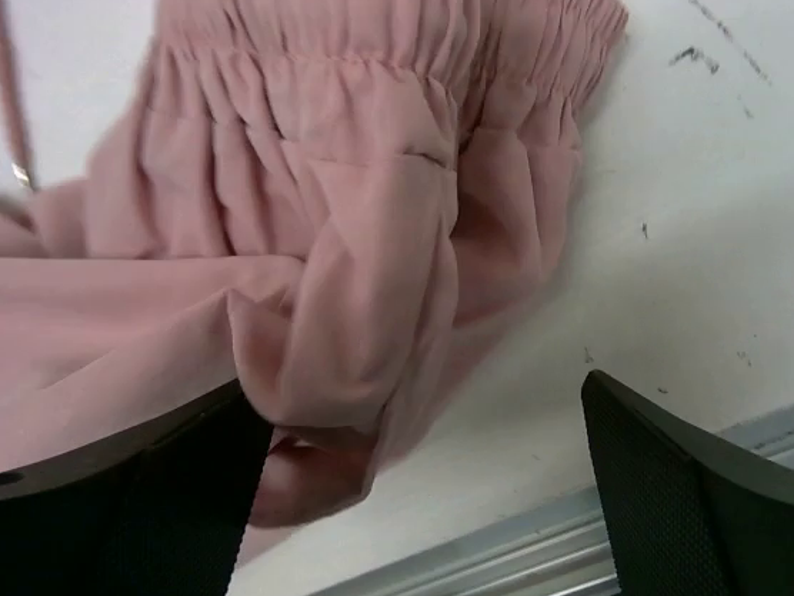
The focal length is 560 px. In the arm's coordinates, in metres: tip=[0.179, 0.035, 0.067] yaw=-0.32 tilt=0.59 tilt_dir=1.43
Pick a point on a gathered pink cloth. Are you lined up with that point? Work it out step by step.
Gathered pink cloth: pixel (396, 240)
Spot straight below the gripper: (426, 381)
Error right in the image ≈ -0.005 m
Error up in the image ≈ 0.038 m
Image right, in the arm's axes = (cos(yaw), sin(yaw)) = (cos(-0.32), sin(-0.32)) = (0.949, -0.315)
Image up, in the arm's axes = (-sin(yaw), cos(yaw)) = (0.315, 0.949)
Move = error right × image right + error up × image up = -0.005 × (0.949, -0.315) + 0.038 × (0.315, 0.949) = (0.007, 0.038) m
Goal = tip + move = (0.179, 0.035) + (0.007, 0.038) = (0.186, 0.073) m
Length of the move = √(0.007² + 0.038²) = 0.039 m
Lined up (within 0.02 m)? 0.039 ≥ 0.02, so no
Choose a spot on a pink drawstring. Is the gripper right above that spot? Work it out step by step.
Pink drawstring: pixel (17, 132)
Spot straight below the gripper: (426, 381)
Error right in the image ≈ -0.161 m
Error up in the image ≈ 0.065 m
Image right, in the arm's axes = (cos(yaw), sin(yaw)) = (cos(-0.32), sin(-0.32)) = (0.949, -0.315)
Image up, in the arm's axes = (-sin(yaw), cos(yaw)) = (0.315, 0.949)
Move = error right × image right + error up × image up = -0.161 × (0.949, -0.315) + 0.065 × (0.315, 0.949) = (-0.132, 0.112) m
Goal = tip + move = (0.179, 0.035) + (-0.132, 0.112) = (0.047, 0.147) m
Length of the move = √((-0.132)² + 0.112²) = 0.173 m
Lined up (within 0.02 m)? 0.173 ≥ 0.02, so no
